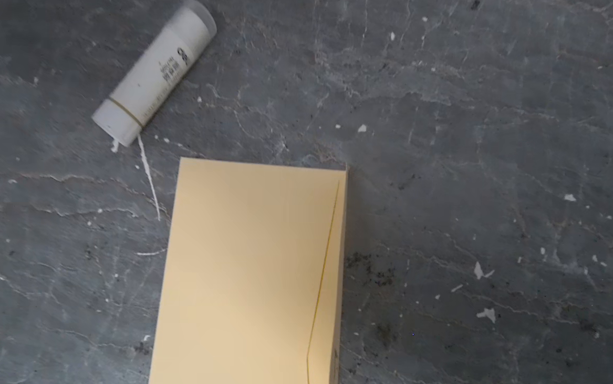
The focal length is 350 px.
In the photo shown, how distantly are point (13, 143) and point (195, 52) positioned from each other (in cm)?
13.5

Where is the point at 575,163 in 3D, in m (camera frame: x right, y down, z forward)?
(0.174, -0.016, 0.240)

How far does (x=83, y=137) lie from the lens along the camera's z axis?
0.774 ft

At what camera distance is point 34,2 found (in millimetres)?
266

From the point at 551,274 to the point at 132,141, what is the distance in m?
0.279

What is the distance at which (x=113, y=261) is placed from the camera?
21.2cm

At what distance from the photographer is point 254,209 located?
22.4 centimetres

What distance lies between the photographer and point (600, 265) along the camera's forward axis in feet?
0.725

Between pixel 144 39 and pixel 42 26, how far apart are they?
0.075 meters

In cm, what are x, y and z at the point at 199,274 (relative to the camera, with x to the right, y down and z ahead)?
(-6.7, 4.8, 21.1)

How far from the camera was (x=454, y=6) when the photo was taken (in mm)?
273

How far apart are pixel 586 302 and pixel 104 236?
0.299 meters

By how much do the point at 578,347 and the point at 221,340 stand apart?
211 millimetres

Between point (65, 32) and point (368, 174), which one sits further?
point (65, 32)

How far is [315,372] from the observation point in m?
0.196

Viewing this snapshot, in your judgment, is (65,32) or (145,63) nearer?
(145,63)

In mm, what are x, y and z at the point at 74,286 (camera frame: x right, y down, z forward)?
(-144, 55, 207)

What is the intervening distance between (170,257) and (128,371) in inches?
2.60

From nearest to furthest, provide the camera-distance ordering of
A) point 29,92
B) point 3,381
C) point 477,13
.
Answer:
point 3,381
point 29,92
point 477,13

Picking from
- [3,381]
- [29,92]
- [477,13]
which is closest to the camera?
[3,381]

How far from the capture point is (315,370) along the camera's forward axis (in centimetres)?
19.6

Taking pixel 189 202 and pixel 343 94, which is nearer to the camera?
pixel 189 202

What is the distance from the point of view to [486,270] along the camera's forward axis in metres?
0.218
